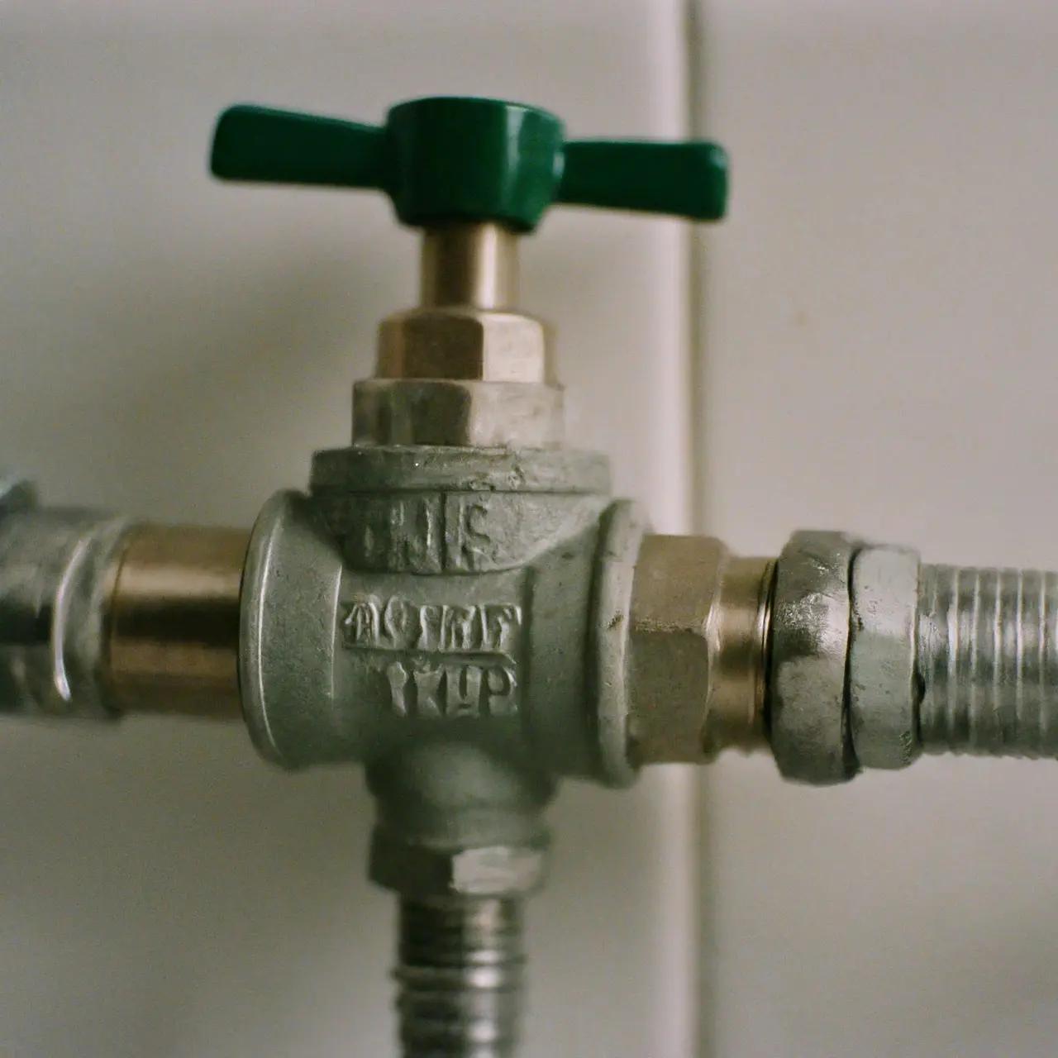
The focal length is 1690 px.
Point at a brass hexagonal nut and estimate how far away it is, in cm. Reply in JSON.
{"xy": [695, 649], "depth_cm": 19.4}
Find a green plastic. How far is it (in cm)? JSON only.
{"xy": [473, 164], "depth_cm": 20.0}
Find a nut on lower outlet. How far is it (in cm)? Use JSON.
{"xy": [455, 869], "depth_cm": 20.3}
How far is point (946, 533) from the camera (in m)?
0.236
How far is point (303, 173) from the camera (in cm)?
20.8
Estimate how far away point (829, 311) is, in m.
0.240
